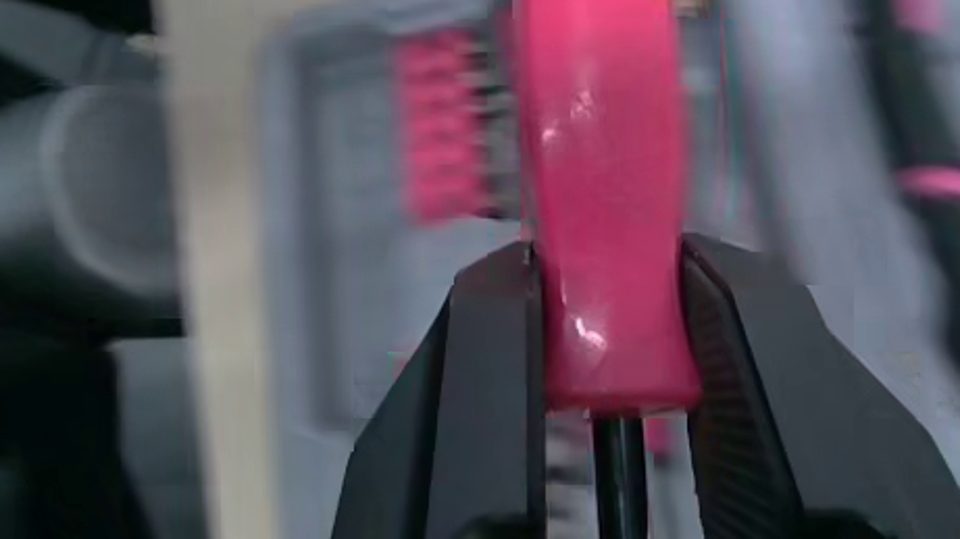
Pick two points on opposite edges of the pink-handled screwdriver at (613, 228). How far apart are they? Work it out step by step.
True size ≈ 1.6 cm
Edge pixels: (534, 235), (679, 223)
Apparent size = √((679 − 534)² + (235 − 223)²) = 145 px
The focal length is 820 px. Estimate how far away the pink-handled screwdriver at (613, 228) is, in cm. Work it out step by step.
Distance from the camera = focal length × true size ÷ apparent size = 820 × 1.6 ÷ 145 = 9.0 cm
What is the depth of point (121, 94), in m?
0.311
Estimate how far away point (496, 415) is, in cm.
6.5
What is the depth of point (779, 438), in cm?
6.3
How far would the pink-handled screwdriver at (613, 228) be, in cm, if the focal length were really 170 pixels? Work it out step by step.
Distance from the camera = focal length × true size ÷ apparent size = 170 × 1.6 ÷ 145 = 1.9 cm
